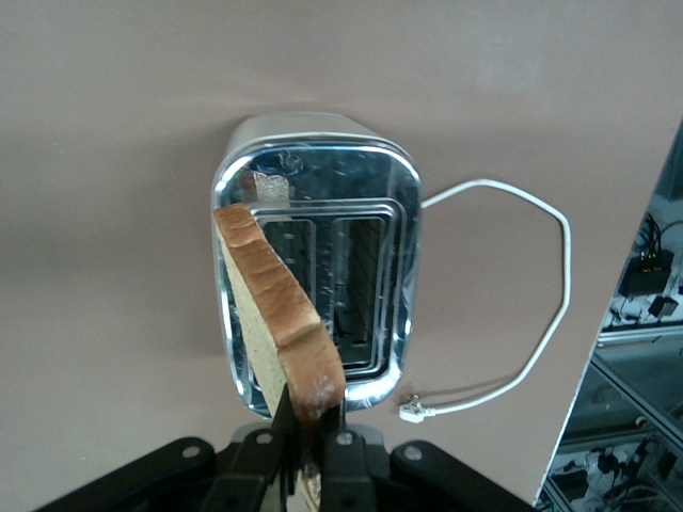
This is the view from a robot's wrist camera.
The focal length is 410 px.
- the spot at (631, 81) to the spot at (473, 99) straight line (millimeters): 206
- the spot at (577, 285) to the spot at (617, 481) straight line (millimeters): 2056
- the spot at (490, 47) to the spot at (169, 368) straight line (millimeters): 539
- estimated depth of the spot at (473, 99) (millimeters): 461
- camera-to-spot at (631, 81) distance (millimeters): 492
- d_depth(the spot at (550, 340), the spot at (490, 47)) (millimeters): 205
